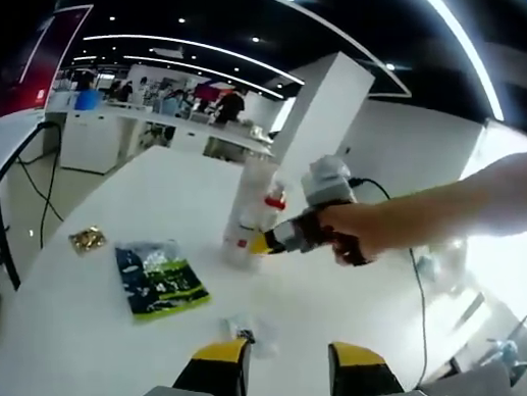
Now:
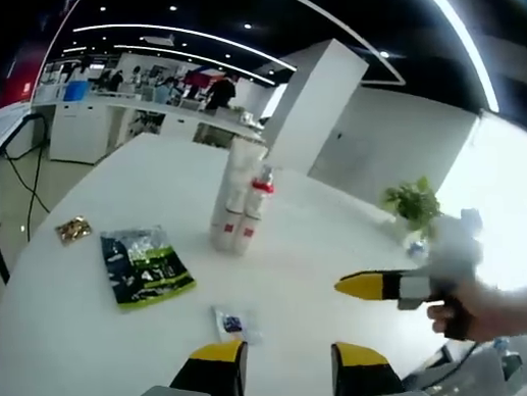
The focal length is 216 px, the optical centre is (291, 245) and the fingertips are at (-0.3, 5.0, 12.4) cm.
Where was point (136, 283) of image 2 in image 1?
[151, 294]
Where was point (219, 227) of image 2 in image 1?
[232, 242]
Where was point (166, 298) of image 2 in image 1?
[181, 310]
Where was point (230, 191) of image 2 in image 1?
[244, 207]
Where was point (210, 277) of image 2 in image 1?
[224, 290]
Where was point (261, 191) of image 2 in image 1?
[274, 208]
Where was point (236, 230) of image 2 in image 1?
[250, 245]
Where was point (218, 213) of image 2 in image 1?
[231, 229]
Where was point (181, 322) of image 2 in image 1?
[196, 333]
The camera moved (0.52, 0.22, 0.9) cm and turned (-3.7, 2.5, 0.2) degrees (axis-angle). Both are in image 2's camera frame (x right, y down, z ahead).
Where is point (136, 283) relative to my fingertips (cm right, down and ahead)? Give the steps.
Match in image 1: (151, 294)
Lens distortion: too large to triangulate
Estimated depth ≈ 22.3 cm
Right of the camera ≈ -20.0 cm
Down from the camera ≈ 4.9 cm
Offset = (right, down, depth) − fingertips = (-20.0, 4.9, 22.3) − (-0.3, 5.0, 12.4) = (-19.7, -0.1, 9.9) cm
Would the fingertips close on that exact spot? no
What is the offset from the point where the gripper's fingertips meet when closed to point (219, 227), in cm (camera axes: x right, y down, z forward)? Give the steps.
Match in image 1: (232, 242)
Lens distortion: small
With the camera's turn undone = (232, 242) rotated by (3.7, -2.5, -0.2) degrees = (222, 228)
Shift in x = 222 − 219 = 3 px, too small to triangulate
Estimated depth ≈ 34.2 cm
Right of the camera ≈ -11.8 cm
Down from the camera ≈ -3.0 cm
Offset = (right, down, depth) − fingertips = (-11.8, -3.0, 34.2) − (-0.3, 5.0, 12.4) = (-11.5, -8.0, 21.8) cm
Would the fingertips close on that exact spot? no
